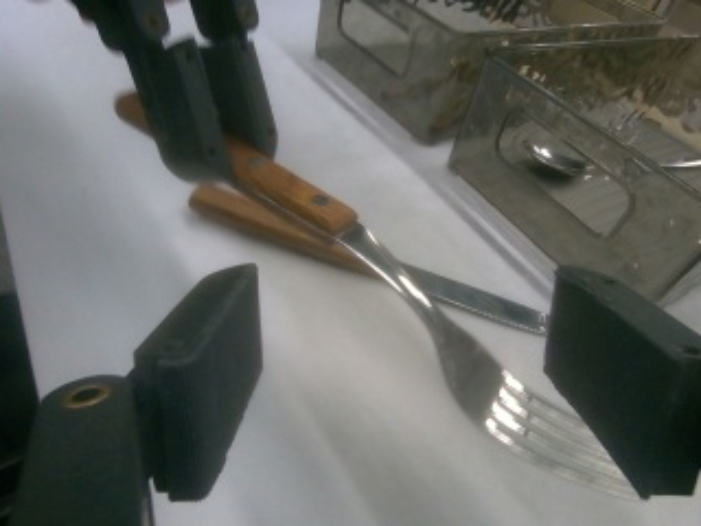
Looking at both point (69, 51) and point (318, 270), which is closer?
point (318, 270)

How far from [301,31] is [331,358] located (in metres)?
0.341

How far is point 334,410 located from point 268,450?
28mm

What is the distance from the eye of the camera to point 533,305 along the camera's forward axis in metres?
0.239

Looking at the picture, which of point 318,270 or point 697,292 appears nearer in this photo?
point 318,270

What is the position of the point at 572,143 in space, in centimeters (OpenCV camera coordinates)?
(10.9, -5.8, 23.0)

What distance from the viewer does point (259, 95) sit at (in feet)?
0.515

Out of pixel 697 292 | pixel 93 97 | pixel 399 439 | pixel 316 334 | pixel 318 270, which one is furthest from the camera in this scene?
pixel 93 97

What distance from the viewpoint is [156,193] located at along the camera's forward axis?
0.245m

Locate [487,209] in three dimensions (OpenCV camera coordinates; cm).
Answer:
(8.4, -3.3, 29.0)

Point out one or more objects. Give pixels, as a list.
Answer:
- fork [412, 296]

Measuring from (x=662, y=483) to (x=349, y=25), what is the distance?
0.349 m

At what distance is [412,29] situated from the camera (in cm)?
29.8

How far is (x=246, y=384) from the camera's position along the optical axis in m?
0.091

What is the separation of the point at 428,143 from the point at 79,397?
0.298 m

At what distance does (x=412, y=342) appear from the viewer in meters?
0.209

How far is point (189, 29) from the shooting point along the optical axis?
0.384m

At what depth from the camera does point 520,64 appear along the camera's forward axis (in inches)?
11.29
